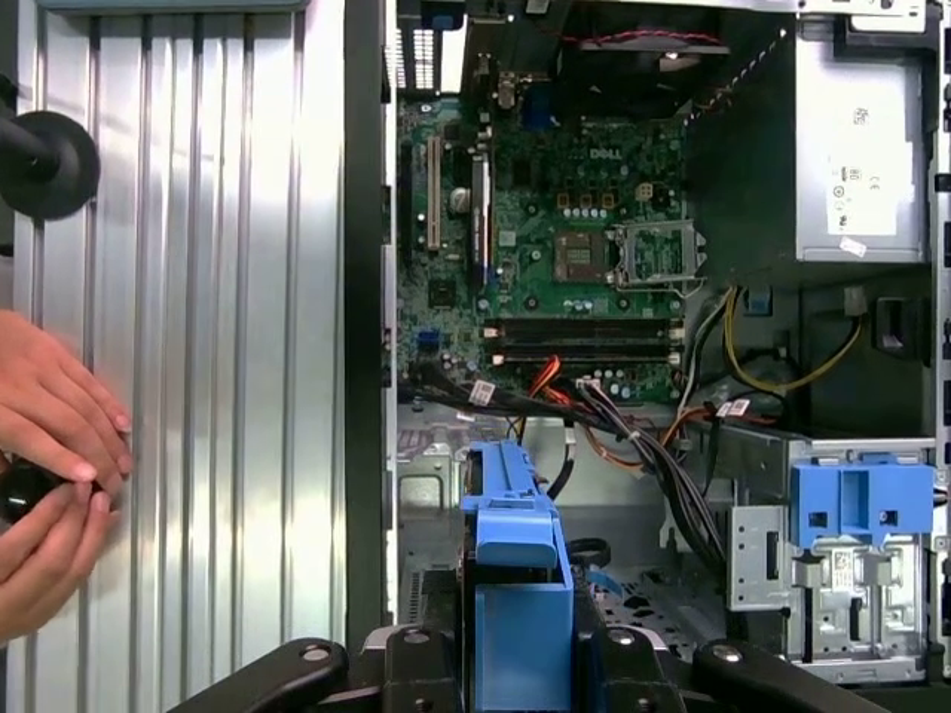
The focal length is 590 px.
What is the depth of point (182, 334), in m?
0.469
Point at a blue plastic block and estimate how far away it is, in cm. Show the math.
Position in the image: (872, 498)
Opposite edges: (861, 459), (863, 541)
Size in pixels = √((863 − 861)² + (541 − 459)²) = 82 px
Actual size ≈ 4.8 cm
Distance from the camera = focal length × actual size ÷ size in pixels = 590 × 4.8 ÷ 82 = 34.5 cm
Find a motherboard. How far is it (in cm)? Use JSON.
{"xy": [550, 244], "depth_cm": 47.1}
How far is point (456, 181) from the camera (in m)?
0.460
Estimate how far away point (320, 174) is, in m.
0.474
